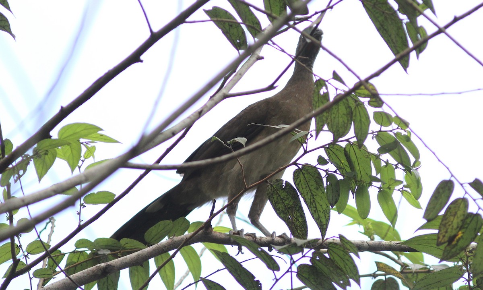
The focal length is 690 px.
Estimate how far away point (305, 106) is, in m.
1.278
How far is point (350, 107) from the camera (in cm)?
83.0
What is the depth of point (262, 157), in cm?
122.6
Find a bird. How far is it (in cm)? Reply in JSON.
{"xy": [252, 161], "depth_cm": 122.6}
